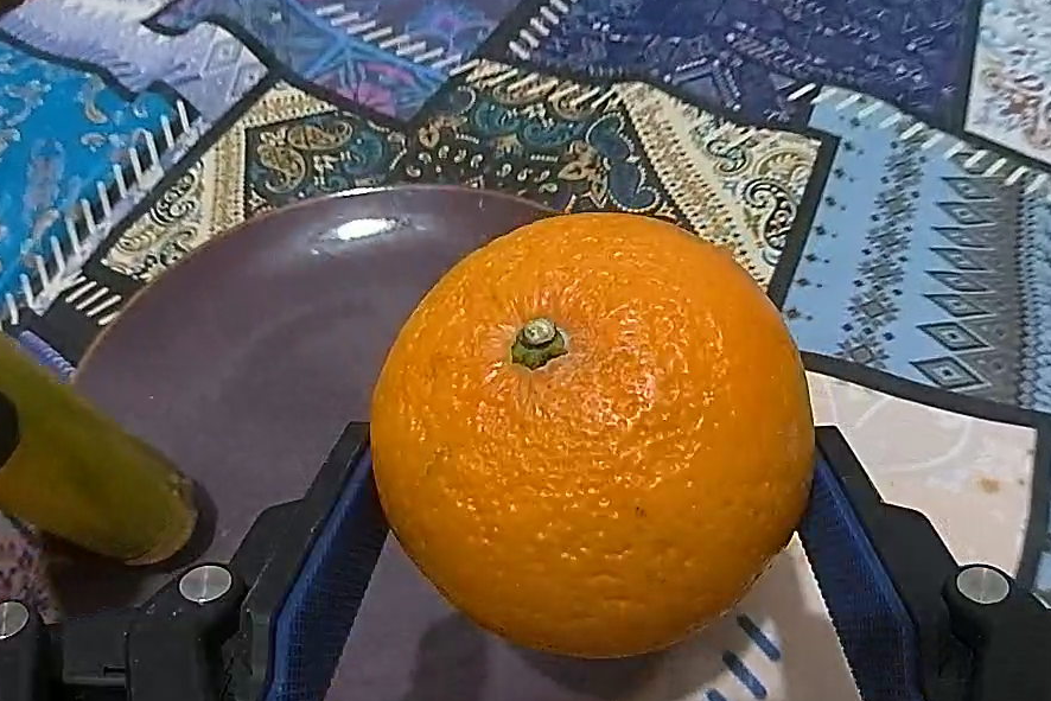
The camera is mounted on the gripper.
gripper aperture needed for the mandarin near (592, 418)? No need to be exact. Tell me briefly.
About 6 cm, judging by the image.
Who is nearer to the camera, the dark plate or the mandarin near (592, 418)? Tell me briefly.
The mandarin is the nearer one.
